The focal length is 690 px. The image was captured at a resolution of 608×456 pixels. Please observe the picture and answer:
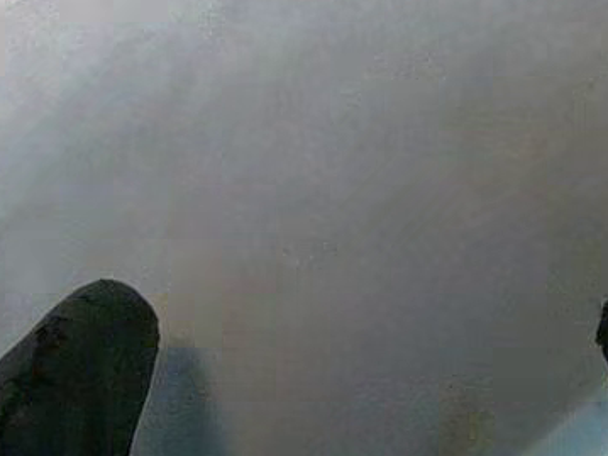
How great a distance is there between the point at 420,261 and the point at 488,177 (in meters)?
0.025

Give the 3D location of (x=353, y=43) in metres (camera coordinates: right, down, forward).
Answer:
(0.012, -0.044, 0.164)

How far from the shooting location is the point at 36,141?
16.5 centimetres

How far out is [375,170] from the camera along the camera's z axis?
0.459ft

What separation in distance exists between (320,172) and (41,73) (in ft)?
0.268

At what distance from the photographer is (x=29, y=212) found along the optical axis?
0.506 feet

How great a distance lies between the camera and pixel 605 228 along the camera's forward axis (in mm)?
132

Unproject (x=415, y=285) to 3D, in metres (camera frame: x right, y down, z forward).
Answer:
(0.021, 0.011, 0.125)

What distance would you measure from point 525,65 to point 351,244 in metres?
0.061

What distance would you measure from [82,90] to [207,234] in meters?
0.058

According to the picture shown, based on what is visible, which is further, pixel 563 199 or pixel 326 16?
pixel 326 16

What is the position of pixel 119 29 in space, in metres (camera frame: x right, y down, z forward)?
(-0.047, -0.050, 0.177)

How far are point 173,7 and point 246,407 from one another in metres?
0.108

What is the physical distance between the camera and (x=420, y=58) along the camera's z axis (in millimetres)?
157

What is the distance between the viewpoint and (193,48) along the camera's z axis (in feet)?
0.558

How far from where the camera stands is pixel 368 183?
0.453 feet

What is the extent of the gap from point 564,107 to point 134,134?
9.6 centimetres

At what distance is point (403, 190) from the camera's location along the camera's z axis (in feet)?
0.448

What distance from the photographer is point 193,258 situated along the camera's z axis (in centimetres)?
13.6
